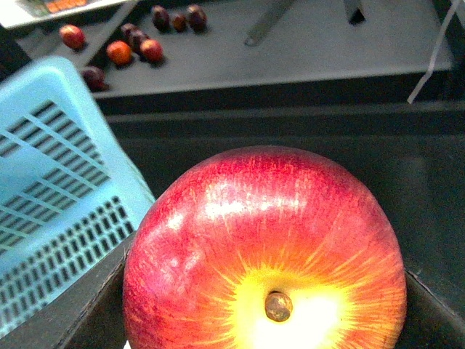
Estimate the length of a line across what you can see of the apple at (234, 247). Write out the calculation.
Real size: about 6.4 cm
Edges: (131, 247), (399, 247)
Size in pixels = 399 - 131 = 268 px
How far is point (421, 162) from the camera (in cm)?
55.1
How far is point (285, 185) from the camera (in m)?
0.062
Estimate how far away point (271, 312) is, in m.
0.063
